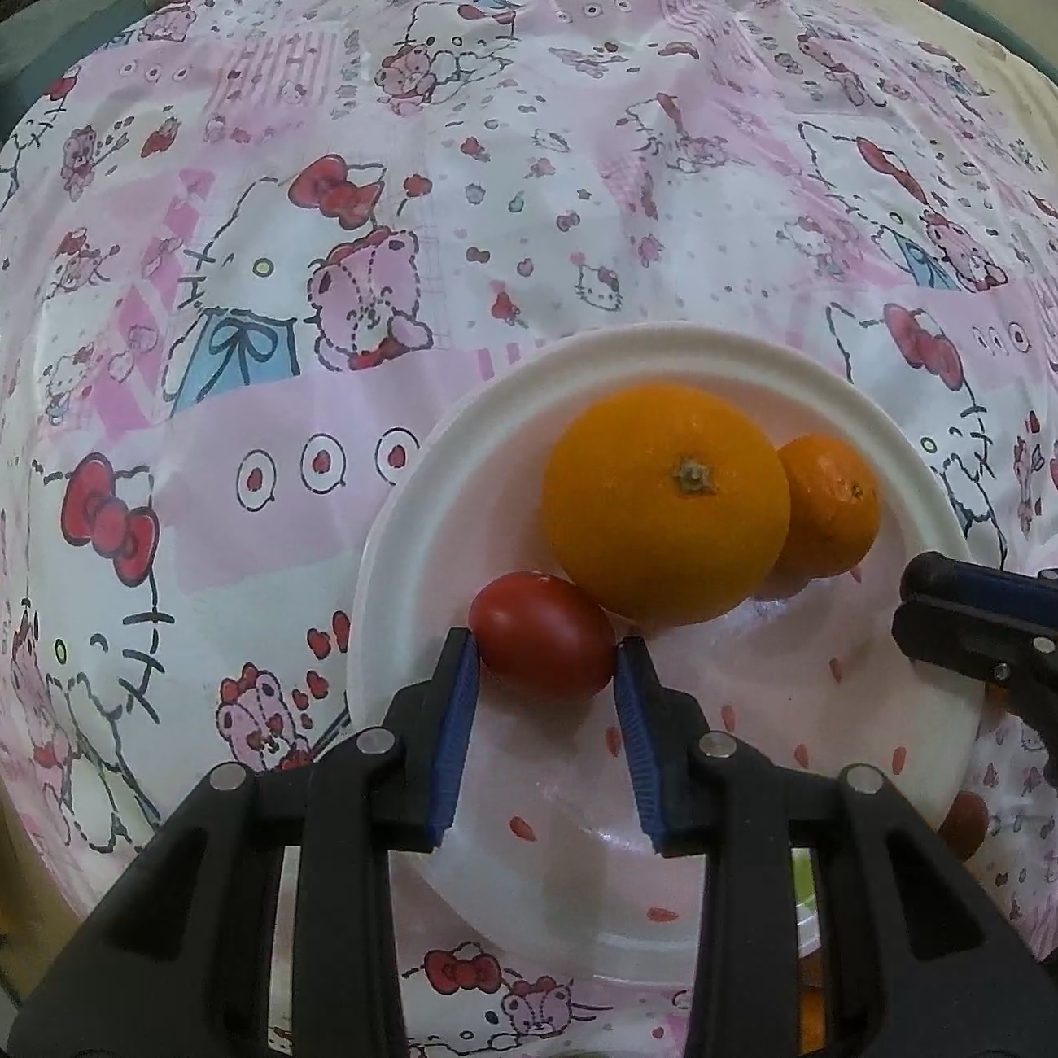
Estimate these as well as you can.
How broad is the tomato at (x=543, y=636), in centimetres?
Somewhere near 3.4cm.

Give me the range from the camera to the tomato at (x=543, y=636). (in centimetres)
Its depth is about 11.3cm.

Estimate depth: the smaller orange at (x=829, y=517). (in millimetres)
Its depth is about 123mm.

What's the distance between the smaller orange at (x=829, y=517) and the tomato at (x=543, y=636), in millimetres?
The distance is about 85mm.

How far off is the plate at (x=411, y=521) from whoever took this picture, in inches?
4.9in, roughly.

